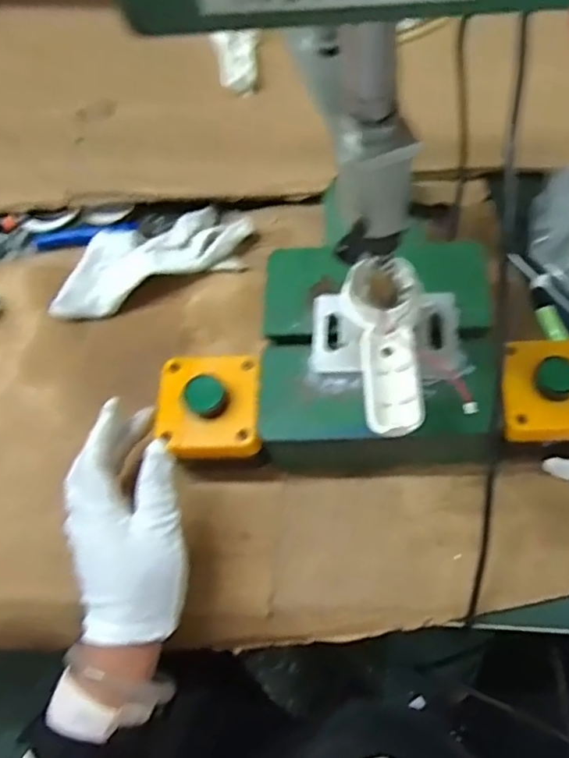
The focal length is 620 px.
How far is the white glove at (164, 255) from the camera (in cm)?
50.6
